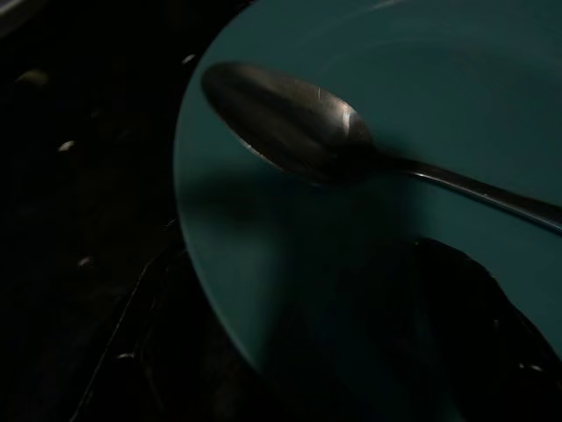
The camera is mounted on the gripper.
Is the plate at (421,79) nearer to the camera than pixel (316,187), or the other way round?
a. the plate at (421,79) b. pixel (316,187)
b
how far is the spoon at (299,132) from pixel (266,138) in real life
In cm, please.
1.2 centimetres.
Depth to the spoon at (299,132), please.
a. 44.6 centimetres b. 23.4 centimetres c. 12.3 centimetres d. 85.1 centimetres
c
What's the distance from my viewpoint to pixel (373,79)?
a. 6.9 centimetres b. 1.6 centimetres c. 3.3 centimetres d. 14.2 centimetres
d
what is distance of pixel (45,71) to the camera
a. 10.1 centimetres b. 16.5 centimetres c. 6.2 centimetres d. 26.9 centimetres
b
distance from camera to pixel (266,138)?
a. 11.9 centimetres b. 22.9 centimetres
a
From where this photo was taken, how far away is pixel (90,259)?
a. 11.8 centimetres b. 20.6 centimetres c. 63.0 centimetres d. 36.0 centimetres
a
